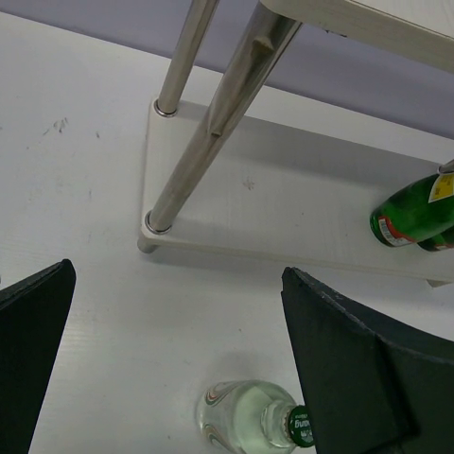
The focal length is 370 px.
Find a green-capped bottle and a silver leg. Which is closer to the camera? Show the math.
Green-capped bottle: at (435, 202), depth ≈ 41.2 cm
Silver leg: at (270, 32), depth ≈ 18.1 cm
Compare the depths: 18.1 < 41.2
Closer: silver leg
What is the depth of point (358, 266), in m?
0.466
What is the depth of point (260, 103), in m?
0.613
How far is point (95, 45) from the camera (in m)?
0.551
